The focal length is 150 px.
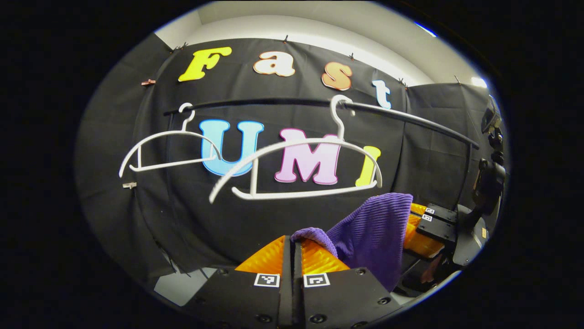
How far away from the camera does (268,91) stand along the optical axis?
0.662 metres

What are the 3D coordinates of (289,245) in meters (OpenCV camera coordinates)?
(-0.001, 0.076, 0.110)

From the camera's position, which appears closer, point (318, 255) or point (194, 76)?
point (318, 255)

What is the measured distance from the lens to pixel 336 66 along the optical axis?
2.280 feet

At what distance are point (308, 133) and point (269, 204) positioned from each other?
46.9cm

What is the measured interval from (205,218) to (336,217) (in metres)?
0.790

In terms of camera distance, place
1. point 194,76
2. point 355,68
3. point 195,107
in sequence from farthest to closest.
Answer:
point 355,68 > point 194,76 > point 195,107

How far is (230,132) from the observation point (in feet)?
2.183

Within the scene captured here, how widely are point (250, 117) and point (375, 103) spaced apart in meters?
0.802

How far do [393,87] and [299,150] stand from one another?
971 millimetres

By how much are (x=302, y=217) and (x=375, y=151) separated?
2.093 ft

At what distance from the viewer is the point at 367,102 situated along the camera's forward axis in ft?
2.508

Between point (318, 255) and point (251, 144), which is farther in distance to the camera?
point (251, 144)

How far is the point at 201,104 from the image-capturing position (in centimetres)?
28.8

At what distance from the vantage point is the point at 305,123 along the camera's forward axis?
0.730 m

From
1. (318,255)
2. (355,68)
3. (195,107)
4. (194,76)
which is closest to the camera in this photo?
(318,255)

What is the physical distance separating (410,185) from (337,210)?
1.990ft

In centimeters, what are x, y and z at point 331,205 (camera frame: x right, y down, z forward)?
(23.3, 25.6, 80.5)

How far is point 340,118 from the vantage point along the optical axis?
74.2cm

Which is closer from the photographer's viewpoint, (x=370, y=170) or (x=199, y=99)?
(x=199, y=99)

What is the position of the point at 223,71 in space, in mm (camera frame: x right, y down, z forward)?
(-379, -607, 580)

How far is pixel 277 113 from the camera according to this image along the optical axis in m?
0.690

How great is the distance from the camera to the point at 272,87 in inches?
26.07
